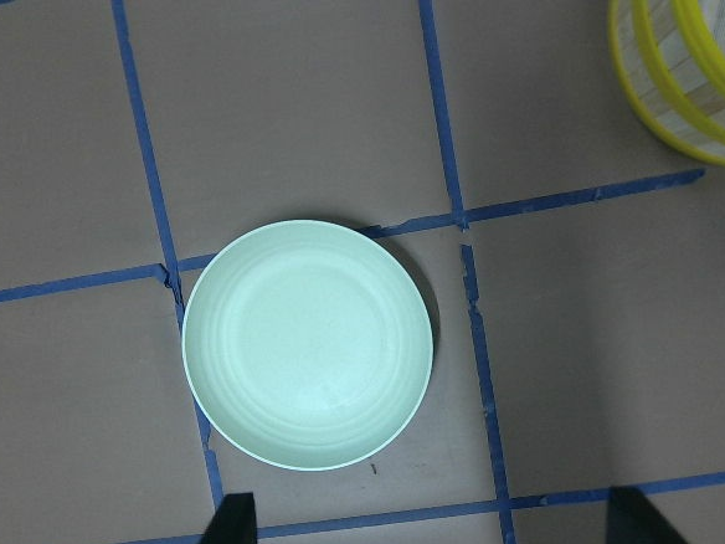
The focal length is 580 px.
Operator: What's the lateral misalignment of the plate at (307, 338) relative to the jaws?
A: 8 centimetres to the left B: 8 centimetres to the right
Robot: A
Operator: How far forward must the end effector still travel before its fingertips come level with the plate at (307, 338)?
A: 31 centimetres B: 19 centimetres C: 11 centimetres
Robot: A
